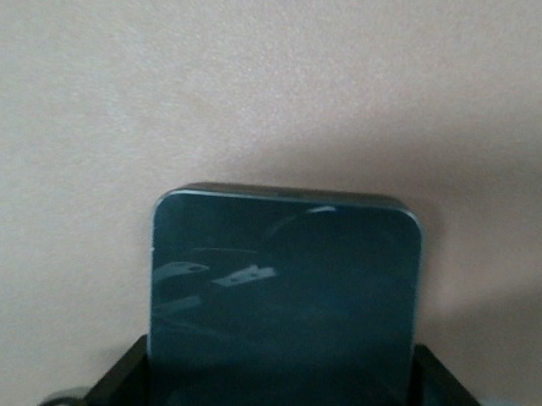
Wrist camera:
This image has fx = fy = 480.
depth reading for the spot at pixel (361, 192) (centimeters) = 13
greater camera distance (the spot at pixel (55, 56), the spot at pixel (261, 258)) = spot at pixel (55, 56)
camera range to the black phone @ (288, 275) (centimeters) = 13
the spot at pixel (400, 273) z distance from camera (centimeters) = 12
